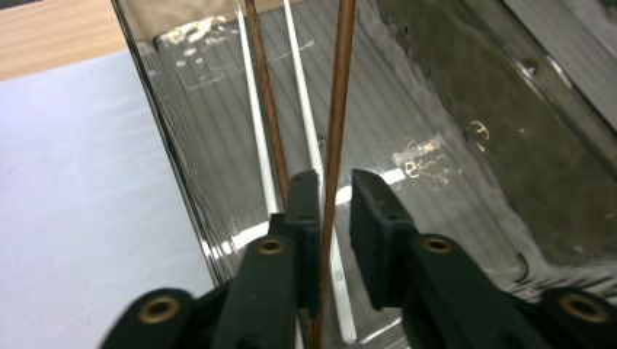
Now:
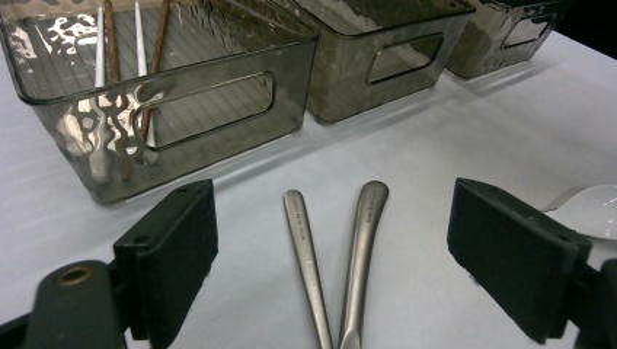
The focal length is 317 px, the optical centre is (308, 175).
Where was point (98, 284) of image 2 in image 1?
on the gripper
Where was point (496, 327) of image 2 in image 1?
out of view
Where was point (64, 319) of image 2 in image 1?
on the gripper
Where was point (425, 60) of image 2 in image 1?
out of view
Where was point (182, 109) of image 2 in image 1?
hidden
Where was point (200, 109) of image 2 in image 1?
hidden
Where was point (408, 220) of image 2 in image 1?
out of view
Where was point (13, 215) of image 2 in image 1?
out of view
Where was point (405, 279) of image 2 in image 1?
out of view
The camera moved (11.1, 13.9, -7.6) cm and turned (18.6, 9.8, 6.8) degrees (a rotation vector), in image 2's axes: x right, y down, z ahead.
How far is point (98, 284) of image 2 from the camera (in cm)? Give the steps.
In image 1: it moves with the camera, so can't triangulate
Depth ≈ 5.8 cm
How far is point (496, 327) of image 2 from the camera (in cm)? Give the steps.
In image 1: out of view, so can't triangulate
Depth ≈ 17.0 cm
